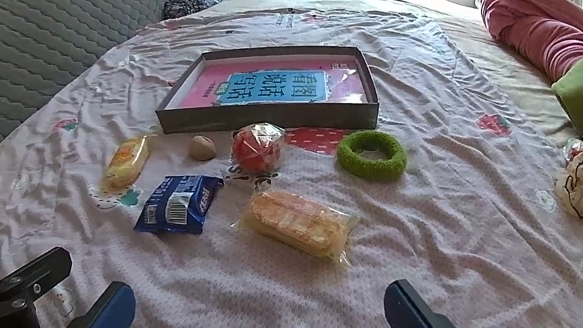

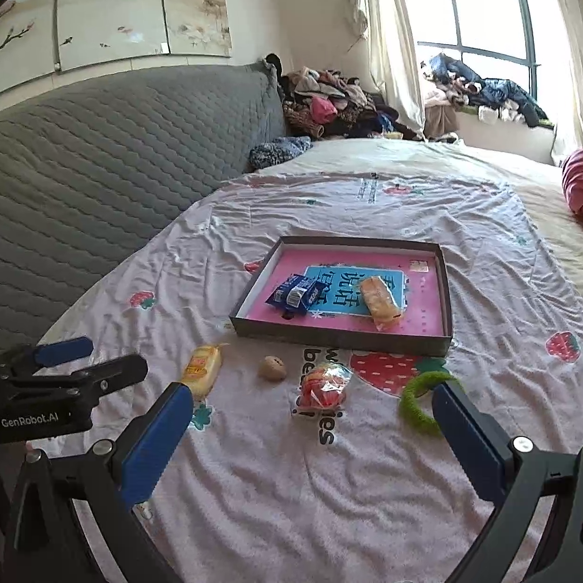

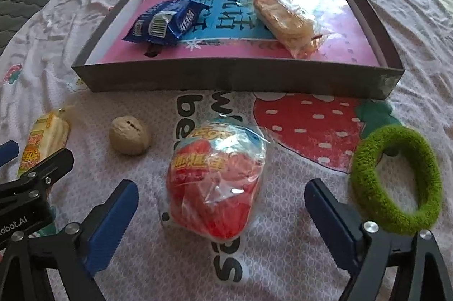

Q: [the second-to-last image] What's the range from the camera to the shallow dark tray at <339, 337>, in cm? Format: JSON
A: {"result_cm": 37.0}
